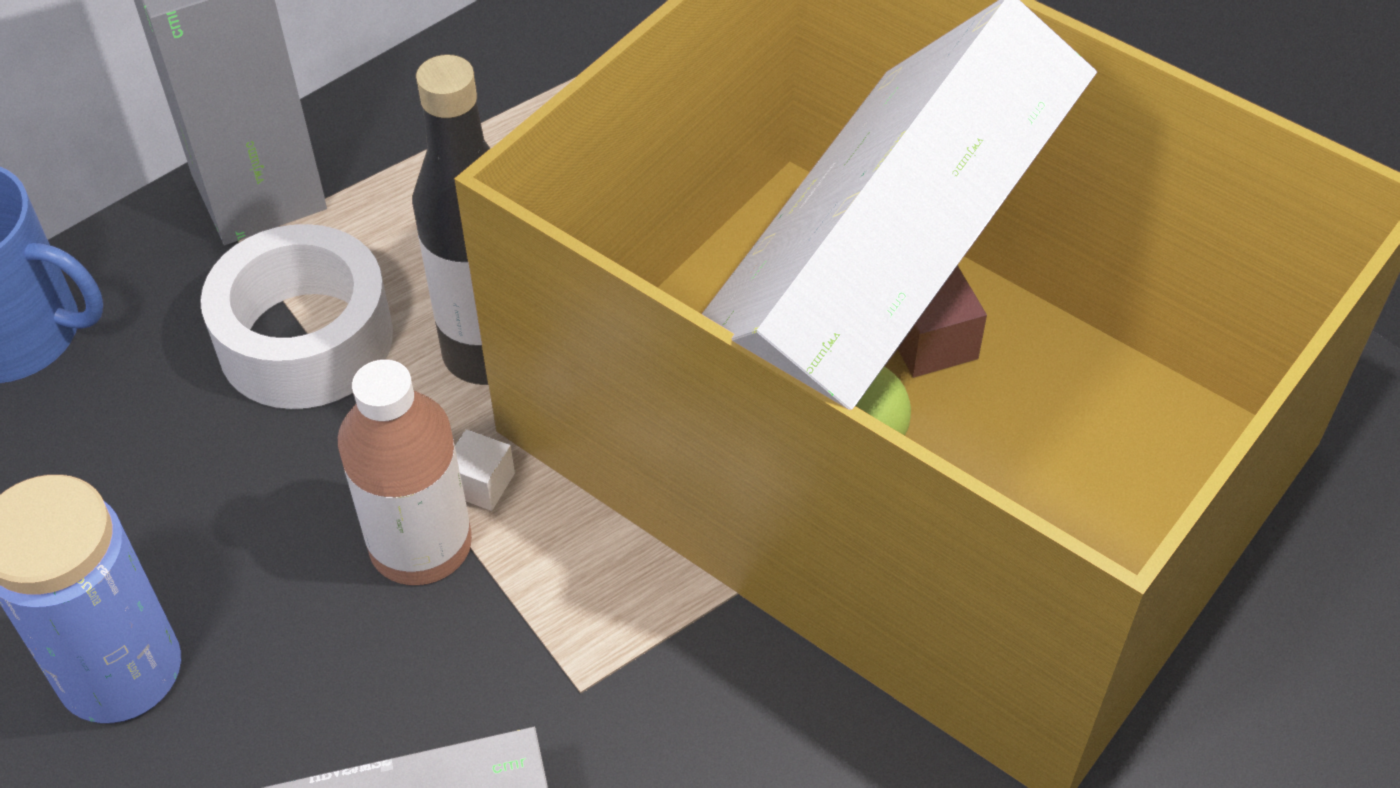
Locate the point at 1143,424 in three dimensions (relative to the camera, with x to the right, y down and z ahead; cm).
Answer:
(27.0, 1.9, 107.6)

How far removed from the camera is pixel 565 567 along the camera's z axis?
1019 millimetres

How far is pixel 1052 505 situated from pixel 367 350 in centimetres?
42.5

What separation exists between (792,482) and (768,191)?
1.183ft

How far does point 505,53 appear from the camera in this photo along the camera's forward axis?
1.288 metres

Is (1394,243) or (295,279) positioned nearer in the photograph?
(1394,243)

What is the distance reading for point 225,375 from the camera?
3.627ft

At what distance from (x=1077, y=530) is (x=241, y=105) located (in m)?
0.570

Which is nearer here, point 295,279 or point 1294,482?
point 1294,482

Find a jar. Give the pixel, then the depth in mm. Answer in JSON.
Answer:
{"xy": [83, 600], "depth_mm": 866}

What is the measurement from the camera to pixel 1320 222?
3.111 feet

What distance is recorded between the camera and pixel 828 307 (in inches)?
32.00

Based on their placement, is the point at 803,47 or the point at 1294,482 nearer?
the point at 1294,482

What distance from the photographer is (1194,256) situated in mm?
1025

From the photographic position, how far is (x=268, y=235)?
3.650ft

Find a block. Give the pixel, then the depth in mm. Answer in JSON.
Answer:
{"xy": [483, 468], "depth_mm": 1026}

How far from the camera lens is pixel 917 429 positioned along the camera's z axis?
1.074 metres

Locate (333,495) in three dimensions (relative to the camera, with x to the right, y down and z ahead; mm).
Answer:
(-219, 61, 1053)

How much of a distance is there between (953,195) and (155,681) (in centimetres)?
49.7
